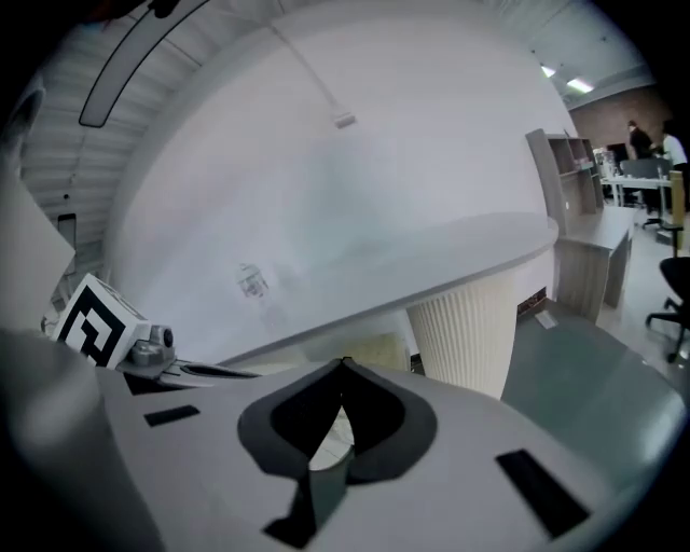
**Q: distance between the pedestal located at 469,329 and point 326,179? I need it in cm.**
67.7 cm

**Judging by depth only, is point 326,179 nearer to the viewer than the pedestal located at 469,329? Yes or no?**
no

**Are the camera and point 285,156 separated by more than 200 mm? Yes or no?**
yes

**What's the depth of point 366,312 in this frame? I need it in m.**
0.221 m

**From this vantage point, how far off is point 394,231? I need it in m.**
0.638 m

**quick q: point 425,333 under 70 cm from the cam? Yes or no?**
yes

